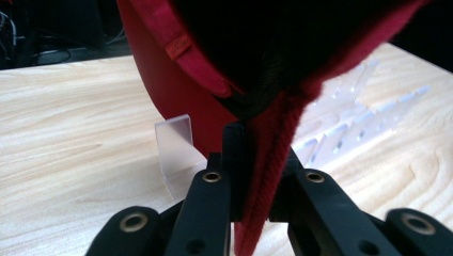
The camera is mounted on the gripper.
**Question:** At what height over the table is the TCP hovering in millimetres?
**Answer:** 106 mm

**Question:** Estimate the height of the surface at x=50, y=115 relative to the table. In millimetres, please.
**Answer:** 0 mm

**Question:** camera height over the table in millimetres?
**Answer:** 187 mm

